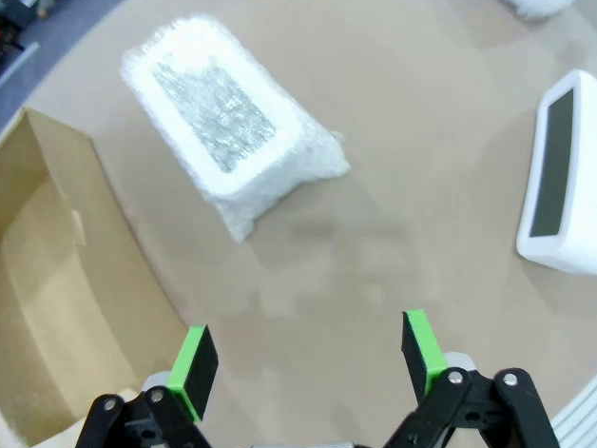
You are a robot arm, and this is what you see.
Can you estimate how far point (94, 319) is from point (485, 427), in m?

about 0.30 m

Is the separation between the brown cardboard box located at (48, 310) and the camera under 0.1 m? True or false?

false

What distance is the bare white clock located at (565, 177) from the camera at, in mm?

about 168 mm

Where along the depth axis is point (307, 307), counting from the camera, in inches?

about 9 in

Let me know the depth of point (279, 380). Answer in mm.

about 239 mm

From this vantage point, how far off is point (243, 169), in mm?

about 201 mm

